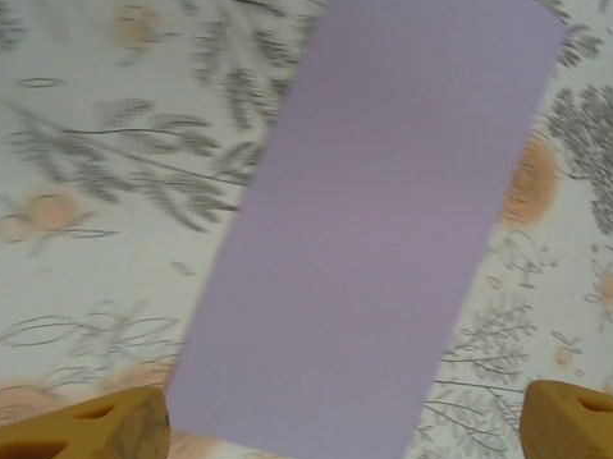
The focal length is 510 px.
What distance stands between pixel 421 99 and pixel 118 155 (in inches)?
4.43

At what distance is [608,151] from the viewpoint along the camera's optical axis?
0.229 meters

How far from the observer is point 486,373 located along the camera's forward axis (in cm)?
21.8

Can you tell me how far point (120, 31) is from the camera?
0.517 ft

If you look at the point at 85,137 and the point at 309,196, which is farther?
the point at 309,196

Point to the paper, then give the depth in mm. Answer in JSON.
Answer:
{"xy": [371, 197], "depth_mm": 191}

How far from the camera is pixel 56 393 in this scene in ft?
0.532

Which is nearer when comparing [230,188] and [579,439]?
[579,439]

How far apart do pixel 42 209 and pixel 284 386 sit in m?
0.101

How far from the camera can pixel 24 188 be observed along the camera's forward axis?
15.4 centimetres

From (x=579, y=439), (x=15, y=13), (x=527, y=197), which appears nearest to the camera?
(x=579, y=439)

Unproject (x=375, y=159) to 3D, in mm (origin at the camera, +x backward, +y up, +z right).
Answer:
(-190, 27, 26)

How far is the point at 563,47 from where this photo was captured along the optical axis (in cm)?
21.5

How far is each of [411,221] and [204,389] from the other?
0.099 metres

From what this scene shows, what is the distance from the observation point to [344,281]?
0.191 meters

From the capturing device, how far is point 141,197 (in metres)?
0.164

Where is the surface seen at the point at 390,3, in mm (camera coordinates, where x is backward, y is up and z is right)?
(-186, 85, 32)

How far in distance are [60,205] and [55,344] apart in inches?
1.71
